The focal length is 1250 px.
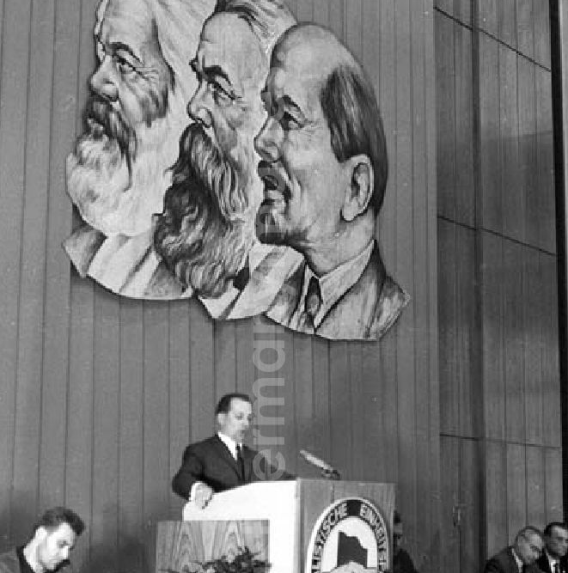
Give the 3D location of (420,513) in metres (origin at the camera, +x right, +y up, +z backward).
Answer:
(0.92, -1.53, -8.40)

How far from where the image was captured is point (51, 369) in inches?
241

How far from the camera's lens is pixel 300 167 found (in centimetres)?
781

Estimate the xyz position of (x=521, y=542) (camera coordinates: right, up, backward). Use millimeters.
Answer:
(1211, -1308, -6360)

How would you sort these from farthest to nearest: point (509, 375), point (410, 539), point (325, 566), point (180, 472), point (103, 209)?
1. point (509, 375)
2. point (410, 539)
3. point (103, 209)
4. point (180, 472)
5. point (325, 566)

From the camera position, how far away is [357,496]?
4.42 m

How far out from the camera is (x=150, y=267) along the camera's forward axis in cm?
672

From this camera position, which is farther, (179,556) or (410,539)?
(410,539)

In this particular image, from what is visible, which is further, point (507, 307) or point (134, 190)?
point (507, 307)

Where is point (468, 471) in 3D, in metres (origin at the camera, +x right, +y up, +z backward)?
(1.45, -1.45, -9.77)

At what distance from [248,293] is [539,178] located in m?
4.65

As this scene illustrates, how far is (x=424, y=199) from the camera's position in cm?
895

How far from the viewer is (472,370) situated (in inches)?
391

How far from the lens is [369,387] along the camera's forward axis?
8126 millimetres

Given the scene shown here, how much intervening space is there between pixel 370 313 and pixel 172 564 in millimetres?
3875

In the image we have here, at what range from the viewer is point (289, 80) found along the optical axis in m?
7.79

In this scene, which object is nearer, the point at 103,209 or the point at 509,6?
the point at 103,209

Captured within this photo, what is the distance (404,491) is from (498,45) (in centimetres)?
442

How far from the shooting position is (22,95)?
616 centimetres

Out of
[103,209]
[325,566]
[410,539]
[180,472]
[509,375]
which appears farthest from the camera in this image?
[509,375]

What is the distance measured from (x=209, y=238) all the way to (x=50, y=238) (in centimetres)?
113

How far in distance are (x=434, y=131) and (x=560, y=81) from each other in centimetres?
302

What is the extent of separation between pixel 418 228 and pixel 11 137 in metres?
3.59
